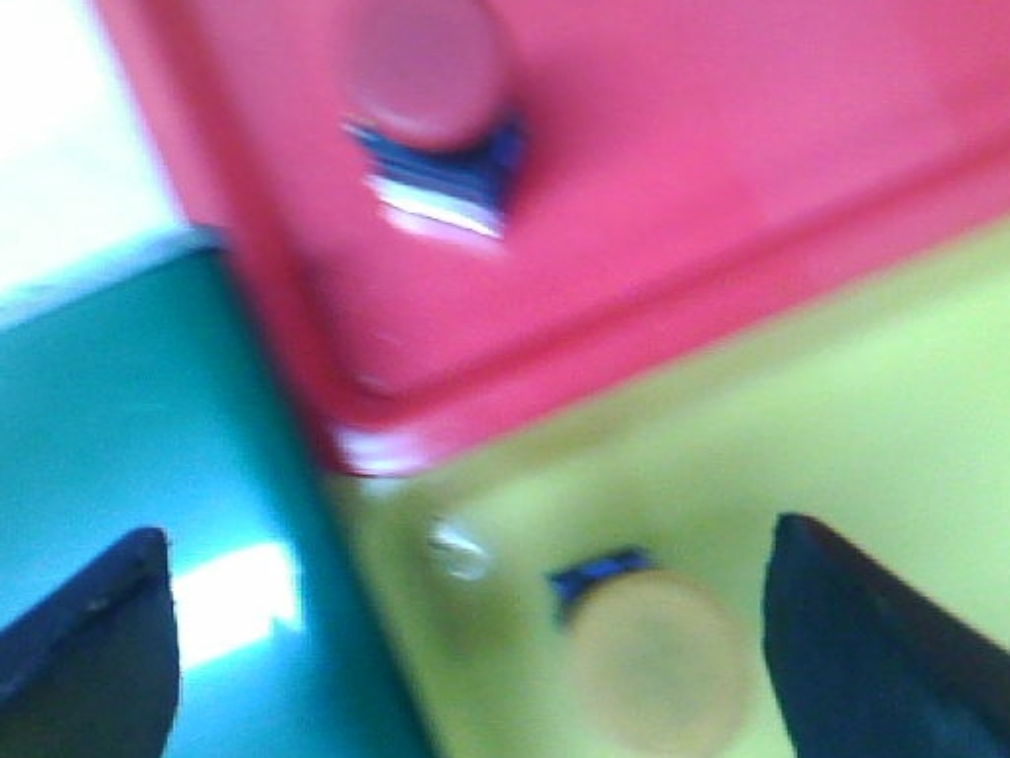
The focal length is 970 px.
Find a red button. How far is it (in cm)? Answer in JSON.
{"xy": [430, 50], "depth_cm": 21.3}
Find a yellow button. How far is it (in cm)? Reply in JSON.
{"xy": [658, 654], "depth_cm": 19.5}
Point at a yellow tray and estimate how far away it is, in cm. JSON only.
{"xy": [920, 412], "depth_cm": 27.2}
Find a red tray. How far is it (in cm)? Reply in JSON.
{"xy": [794, 83], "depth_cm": 28.9}
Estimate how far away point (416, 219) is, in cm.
28.8
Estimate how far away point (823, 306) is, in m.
0.272
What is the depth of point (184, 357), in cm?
21.3
